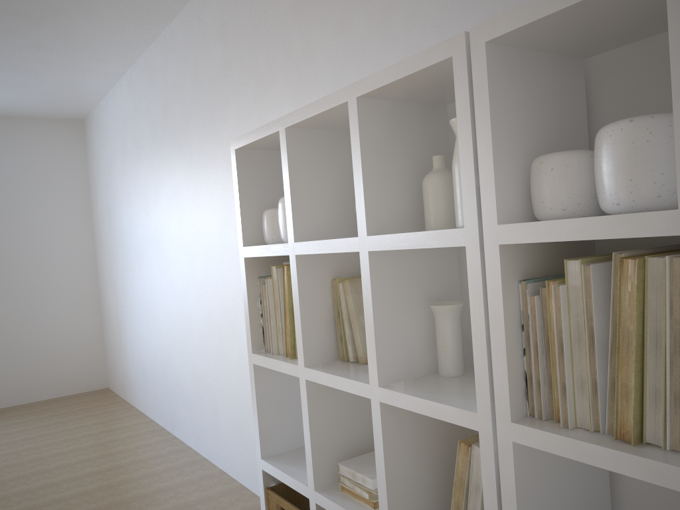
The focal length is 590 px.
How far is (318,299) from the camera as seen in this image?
1952 mm

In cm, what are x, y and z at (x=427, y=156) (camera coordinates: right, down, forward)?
(25, -31, 170)

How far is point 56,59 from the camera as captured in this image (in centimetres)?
419

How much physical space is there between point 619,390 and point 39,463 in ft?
13.3

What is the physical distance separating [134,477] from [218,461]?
0.51 meters

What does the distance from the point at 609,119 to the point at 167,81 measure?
3.14 metres

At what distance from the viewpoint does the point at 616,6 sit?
3.43ft

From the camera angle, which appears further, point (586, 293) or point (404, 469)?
point (404, 469)

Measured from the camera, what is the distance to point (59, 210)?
595 centimetres

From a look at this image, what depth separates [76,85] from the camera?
15.9ft

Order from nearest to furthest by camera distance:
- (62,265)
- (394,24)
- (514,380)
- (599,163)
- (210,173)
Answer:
(599,163), (514,380), (394,24), (210,173), (62,265)

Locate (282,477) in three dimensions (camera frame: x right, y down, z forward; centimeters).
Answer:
(-21, 77, 212)

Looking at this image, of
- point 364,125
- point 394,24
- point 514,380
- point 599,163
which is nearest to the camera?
point 599,163

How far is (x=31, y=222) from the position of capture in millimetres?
5808

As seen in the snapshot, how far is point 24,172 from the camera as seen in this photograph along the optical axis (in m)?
5.78

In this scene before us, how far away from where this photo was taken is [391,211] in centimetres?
162

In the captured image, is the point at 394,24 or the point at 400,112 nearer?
the point at 400,112

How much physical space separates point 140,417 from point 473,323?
4319 mm

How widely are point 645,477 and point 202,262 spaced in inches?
117

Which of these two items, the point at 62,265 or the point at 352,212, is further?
the point at 62,265

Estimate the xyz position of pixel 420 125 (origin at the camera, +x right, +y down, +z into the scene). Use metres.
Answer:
(0.23, -0.40, 1.68)

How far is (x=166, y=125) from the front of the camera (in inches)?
154

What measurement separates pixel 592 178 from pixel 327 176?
100 centimetres
